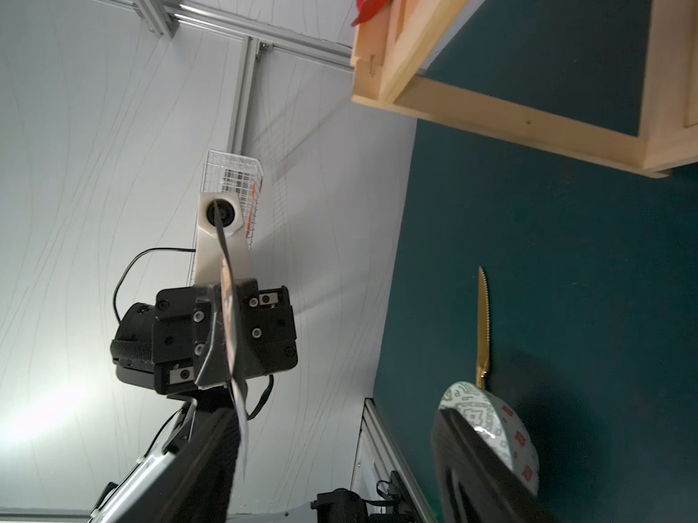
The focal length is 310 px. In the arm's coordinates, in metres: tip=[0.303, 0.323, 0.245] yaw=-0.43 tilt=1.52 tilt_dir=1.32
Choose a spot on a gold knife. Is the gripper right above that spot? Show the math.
Gold knife: pixel (483, 321)
Where the gripper would land: right of the picture
Offset right in the picture ~ -0.124 m
Offset up in the picture ~ 0.202 m
Picture right, in the arm's axes = (cos(yaw), sin(yaw)) = (cos(-0.43), sin(-0.43)) = (0.909, -0.417)
Picture up, in the arm's axes = (-sin(yaw), cos(yaw)) = (0.417, 0.909)
Move = offset right * picture right + offset up * picture up = -0.124 * (0.909, -0.417) + 0.202 * (0.417, 0.909) = (-0.028, 0.235) m
Target = tip + move = (0.303, 0.323) + (-0.028, 0.235) = (0.275, 0.558) m
Length of the move = sqrt((-0.028)**2 + 0.235**2) = 0.237 m
Lined up (within 0.02 m)? 0.237 >= 0.02, so no
